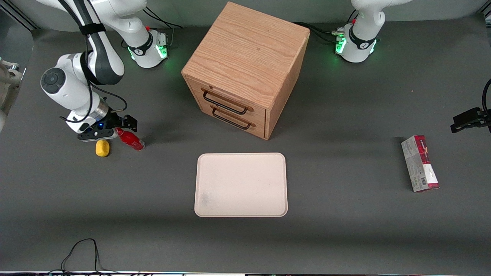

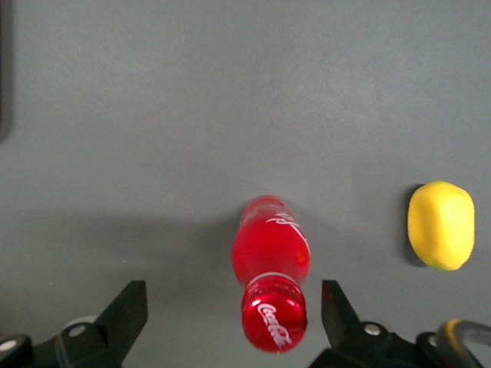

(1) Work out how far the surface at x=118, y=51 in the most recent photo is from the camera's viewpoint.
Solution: 28.7 cm.
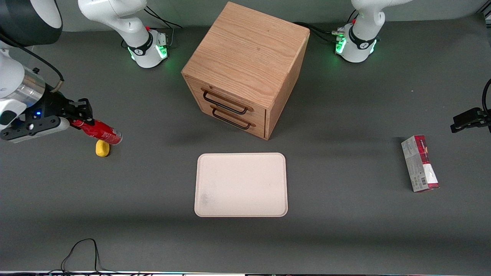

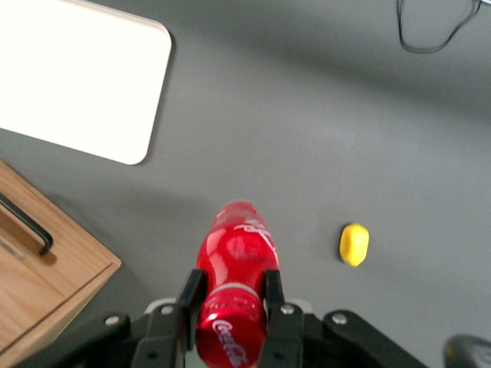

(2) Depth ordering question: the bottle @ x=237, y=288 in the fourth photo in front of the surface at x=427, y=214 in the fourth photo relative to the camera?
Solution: Yes.
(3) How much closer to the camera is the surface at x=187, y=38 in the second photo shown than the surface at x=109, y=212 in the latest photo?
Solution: 32.0 cm.
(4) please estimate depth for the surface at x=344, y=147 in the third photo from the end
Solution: 29.2 cm.
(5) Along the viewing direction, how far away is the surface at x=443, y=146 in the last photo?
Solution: 57.8 cm.
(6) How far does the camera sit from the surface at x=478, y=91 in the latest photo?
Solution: 56.2 cm.
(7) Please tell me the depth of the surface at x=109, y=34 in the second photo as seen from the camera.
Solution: 28.5 cm.
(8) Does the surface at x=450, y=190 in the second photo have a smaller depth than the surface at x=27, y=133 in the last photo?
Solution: Yes.
